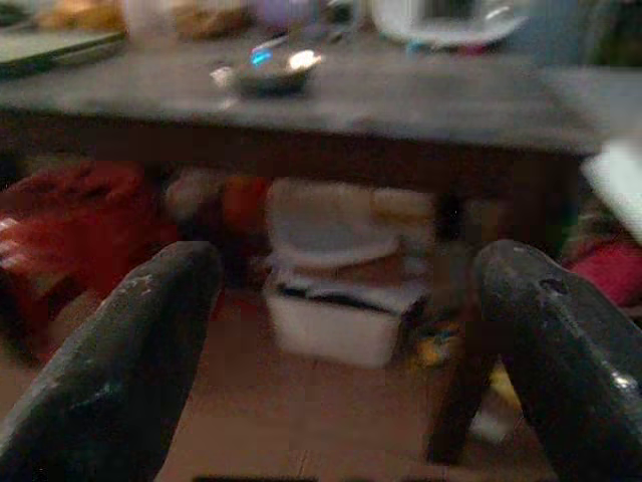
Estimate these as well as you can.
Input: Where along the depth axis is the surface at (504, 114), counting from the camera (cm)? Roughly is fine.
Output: Roughly 41 centimeters.
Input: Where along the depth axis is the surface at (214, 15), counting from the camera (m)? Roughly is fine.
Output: Roughly 0.77 meters.
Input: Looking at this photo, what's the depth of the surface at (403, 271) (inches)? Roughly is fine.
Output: Roughly 35 inches.
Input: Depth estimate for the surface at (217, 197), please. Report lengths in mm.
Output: Roughly 1122 millimeters.
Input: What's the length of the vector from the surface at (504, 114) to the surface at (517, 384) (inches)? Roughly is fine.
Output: Roughly 15 inches.
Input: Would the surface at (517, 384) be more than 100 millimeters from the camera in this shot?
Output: No.
